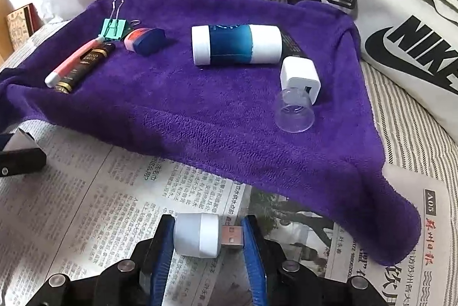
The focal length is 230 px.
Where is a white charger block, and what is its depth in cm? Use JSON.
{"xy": [196, 232], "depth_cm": 10.5}
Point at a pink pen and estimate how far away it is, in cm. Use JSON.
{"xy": [63, 68], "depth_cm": 19.9}
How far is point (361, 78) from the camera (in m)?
0.14
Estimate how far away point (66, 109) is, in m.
0.14
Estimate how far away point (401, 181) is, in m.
0.13
